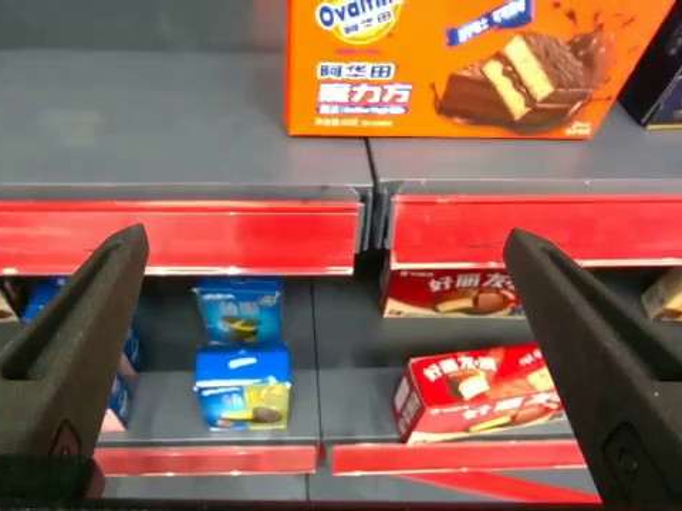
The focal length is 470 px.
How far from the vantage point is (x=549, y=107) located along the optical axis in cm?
26.2

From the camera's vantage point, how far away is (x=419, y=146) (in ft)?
0.870

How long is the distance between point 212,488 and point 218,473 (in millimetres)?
29

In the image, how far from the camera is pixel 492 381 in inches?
20.16

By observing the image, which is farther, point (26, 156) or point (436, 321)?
point (436, 321)

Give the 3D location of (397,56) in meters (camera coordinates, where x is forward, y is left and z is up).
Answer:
(0.232, -0.027, 0.098)

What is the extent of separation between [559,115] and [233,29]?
23.4cm

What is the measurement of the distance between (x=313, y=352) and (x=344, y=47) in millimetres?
459

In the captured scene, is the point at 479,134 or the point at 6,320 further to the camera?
the point at 6,320

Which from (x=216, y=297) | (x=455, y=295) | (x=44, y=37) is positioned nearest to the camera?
(x=44, y=37)

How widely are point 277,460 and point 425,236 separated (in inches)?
16.44

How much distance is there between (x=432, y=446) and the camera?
57.2 cm

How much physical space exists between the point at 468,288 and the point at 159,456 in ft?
1.435

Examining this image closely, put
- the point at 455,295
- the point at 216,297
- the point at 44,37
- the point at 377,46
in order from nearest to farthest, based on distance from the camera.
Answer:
the point at 377,46
the point at 44,37
the point at 216,297
the point at 455,295

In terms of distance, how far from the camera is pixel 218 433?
21.15 inches

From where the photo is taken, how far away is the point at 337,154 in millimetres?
257

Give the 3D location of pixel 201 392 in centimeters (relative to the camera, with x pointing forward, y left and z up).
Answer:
(45.4, 14.0, -13.7)

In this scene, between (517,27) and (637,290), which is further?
(637,290)

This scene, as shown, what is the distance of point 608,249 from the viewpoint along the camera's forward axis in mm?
272

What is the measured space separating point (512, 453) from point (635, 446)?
575 mm

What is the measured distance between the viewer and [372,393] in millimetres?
598

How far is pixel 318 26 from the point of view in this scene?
0.217m

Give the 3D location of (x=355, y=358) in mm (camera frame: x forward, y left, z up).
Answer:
(623, -17, -136)
